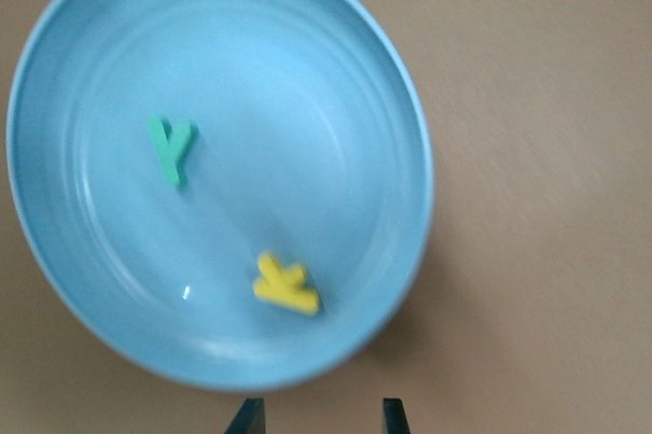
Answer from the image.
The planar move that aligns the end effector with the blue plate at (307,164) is 0.9 cm to the left and 10.6 cm up.
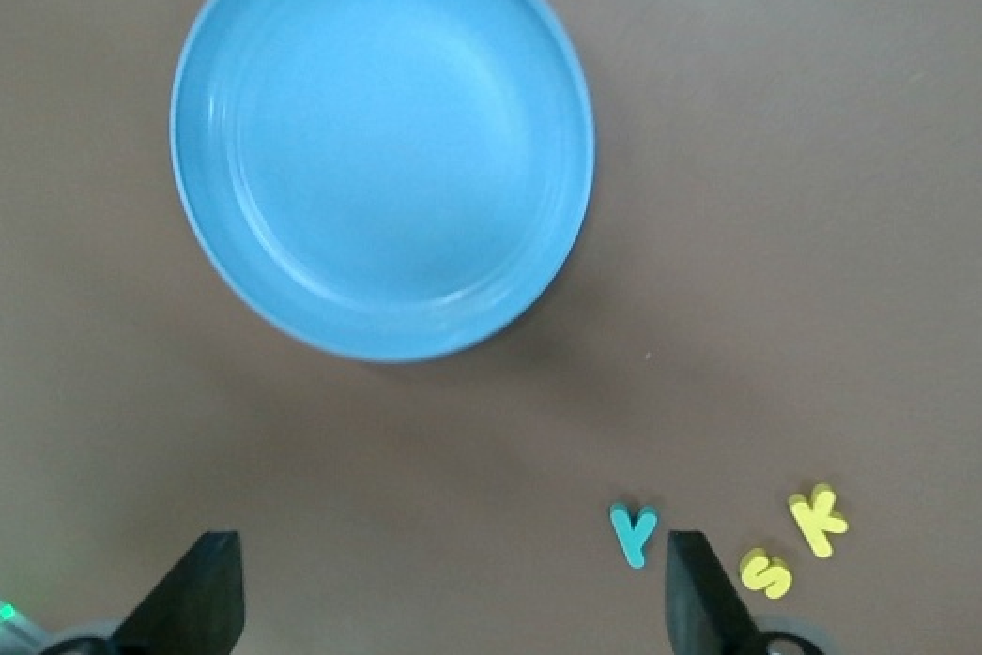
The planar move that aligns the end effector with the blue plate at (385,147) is 4.5 cm to the left and 10.6 cm up.
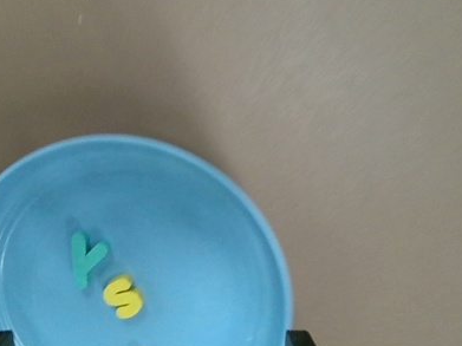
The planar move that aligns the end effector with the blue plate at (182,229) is 1.2 cm to the right and 1.5 cm up.
